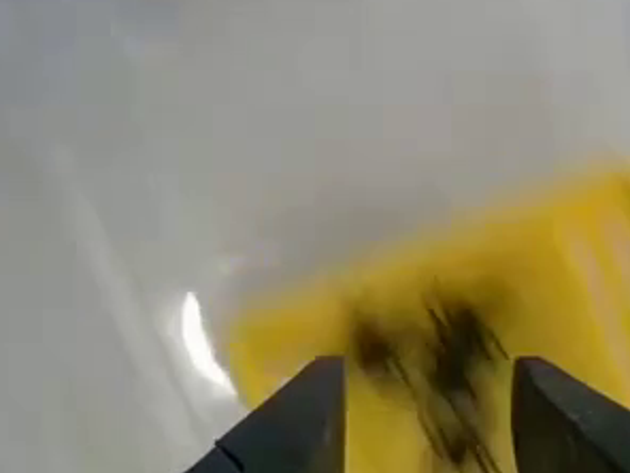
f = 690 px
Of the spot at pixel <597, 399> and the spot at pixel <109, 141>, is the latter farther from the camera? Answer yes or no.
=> yes
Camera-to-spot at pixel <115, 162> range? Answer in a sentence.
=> The camera is 23.1 cm from the spot at pixel <115, 162>.
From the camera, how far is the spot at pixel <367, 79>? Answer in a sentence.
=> The spot at pixel <367, 79> sits about 22.7 cm away.
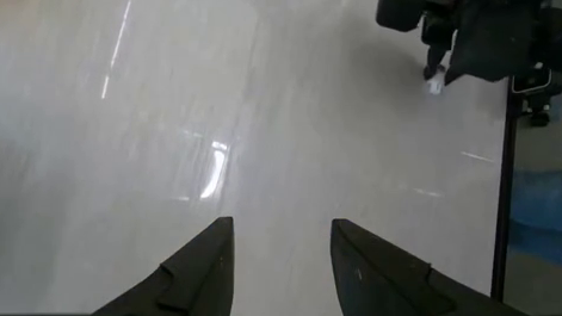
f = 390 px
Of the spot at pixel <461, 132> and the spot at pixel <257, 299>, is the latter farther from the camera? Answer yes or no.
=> no
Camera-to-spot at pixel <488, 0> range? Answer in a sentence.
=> The camera is 33.1 cm from the spot at pixel <488, 0>.
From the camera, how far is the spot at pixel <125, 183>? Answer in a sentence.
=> The spot at pixel <125, 183> sits about 32.6 cm away.
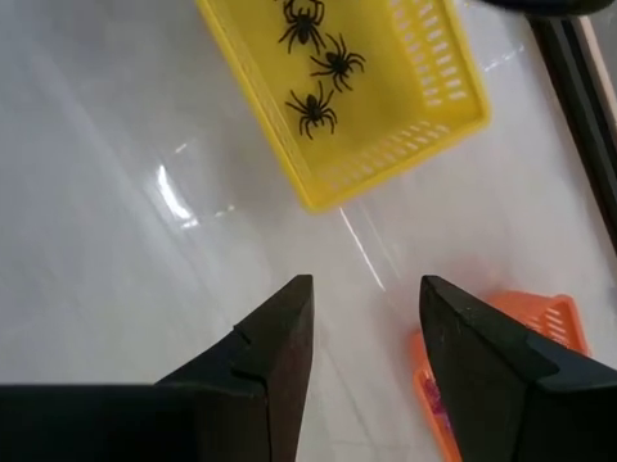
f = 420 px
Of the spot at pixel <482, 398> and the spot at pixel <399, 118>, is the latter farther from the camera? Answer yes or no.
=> yes
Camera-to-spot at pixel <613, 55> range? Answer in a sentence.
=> The camera is 113.0 cm from the spot at pixel <613, 55>.
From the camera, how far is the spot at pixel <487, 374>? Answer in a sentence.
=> The spot at pixel <487, 374> sits about 7.1 cm away.
